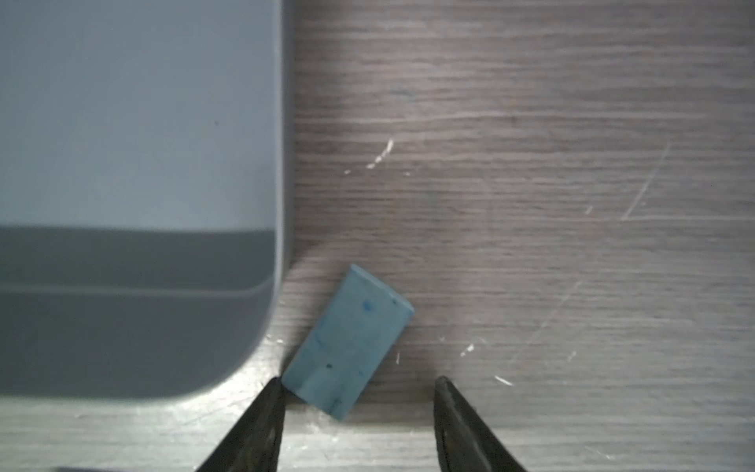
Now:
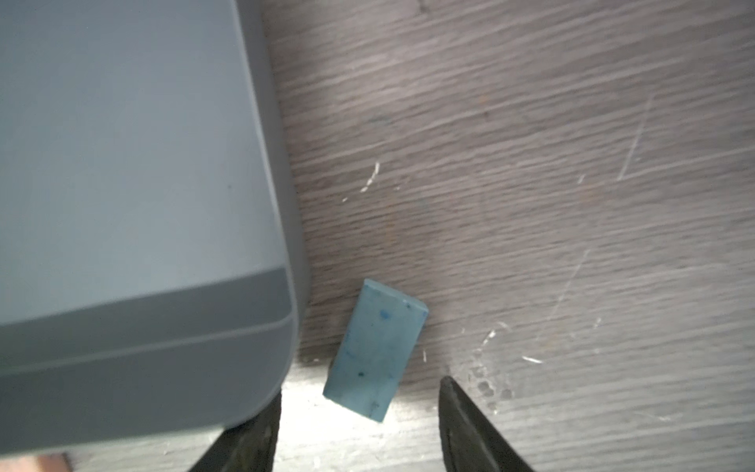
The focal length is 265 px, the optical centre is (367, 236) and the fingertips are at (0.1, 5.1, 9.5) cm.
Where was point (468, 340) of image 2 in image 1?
[446, 349]
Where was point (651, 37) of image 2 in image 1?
[682, 87]
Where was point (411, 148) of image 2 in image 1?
[430, 134]
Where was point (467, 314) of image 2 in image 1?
[450, 322]
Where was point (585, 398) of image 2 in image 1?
[544, 427]
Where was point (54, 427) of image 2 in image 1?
out of view
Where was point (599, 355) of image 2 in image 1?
[566, 387]
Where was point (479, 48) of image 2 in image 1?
[522, 47]
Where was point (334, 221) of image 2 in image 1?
[331, 193]
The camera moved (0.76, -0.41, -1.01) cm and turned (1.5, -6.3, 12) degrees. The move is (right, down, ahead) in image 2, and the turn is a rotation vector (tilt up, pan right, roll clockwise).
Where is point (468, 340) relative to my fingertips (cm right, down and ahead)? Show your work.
Same point in image 1: (446, 349)
Lens distortion: small
With the camera's turn undone = (446, 349) rotated by (-1.5, 6.3, -12) degrees = (504, 339)
Disparity in x = 504 − 468 = 36 px
Pixels from centre = 504 − 367 = 137 px
Depth = (focal length × move right − pixels from centre × move ahead) ÷ disparity = (265 × 0.76 − 137 × (-1.01)) ÷ 36 = (201.4 − (-138.37)) ÷ 36 = 339.77 ÷ 36 = 9.4 cm
Right of the camera ≈ 3.6 cm
Down from the camera ≈ 3.4 cm
From the fingertips = (right, down, depth) − fingertips = (3.6, 3.4, 9.4) − (0.1, 5.1, 9.5) = (3.5, -1.7, -0.1) cm
Between the fingers? maybe
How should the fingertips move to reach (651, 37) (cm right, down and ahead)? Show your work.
Same point in image 1: (682, 87)
Lens distortion: small
With the camera's turn undone = (682, 87) rotated by (-1.5, 6.3, -12) degrees = (710, 2)
Disparity in x = 710 − 651 = 59 px
Pixels from centre = 710 − 367 = 343 px
Depth = (focal length × move right − pixels from centre × move ahead) ÷ disparity = (265 × 0.76 − 343 × (-1.01)) ÷ 59 = (201.4 − (-346.43)) ÷ 59 = 547.83 ÷ 59 = 9.3 cm
Right of the camera ≈ 10.0 cm
Down from the camera ≈ -6.5 cm
From the fingertips = (right, down, depth) − fingertips = (10.0, -6.5, 9.3) − (0.1, 5.1, 9.5) = (9.9, -11.6, -0.2) cm
Between the fingers? no
